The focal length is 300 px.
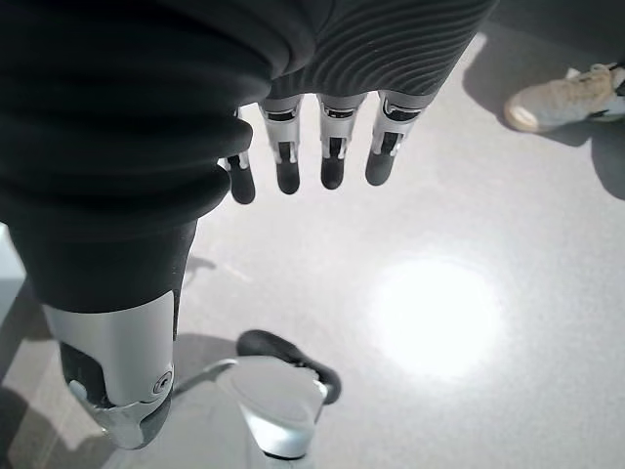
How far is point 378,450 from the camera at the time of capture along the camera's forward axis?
0.514m

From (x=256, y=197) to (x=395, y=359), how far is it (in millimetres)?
409

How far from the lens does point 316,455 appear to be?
518 millimetres

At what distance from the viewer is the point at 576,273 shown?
1.862 feet

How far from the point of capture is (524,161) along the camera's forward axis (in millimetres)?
618

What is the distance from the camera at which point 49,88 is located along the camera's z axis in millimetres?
37

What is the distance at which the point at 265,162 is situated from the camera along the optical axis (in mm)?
637

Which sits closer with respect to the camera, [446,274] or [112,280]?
[112,280]

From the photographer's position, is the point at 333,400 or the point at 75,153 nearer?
the point at 75,153

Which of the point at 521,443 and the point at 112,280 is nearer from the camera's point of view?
the point at 112,280

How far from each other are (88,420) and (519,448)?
755 millimetres

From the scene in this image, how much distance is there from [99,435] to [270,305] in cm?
37.5

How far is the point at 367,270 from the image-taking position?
1.904 ft

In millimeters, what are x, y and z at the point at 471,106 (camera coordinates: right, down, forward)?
(351, -282, 648)

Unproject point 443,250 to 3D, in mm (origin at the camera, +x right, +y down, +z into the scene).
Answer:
(263, 27, 583)

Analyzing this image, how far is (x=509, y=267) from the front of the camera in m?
0.573

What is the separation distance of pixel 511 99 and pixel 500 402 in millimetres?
586

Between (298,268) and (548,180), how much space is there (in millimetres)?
538

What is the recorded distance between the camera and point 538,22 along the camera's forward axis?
691mm

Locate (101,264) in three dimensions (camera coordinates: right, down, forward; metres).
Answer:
(-0.034, 0.005, 0.049)

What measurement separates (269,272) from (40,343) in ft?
1.444
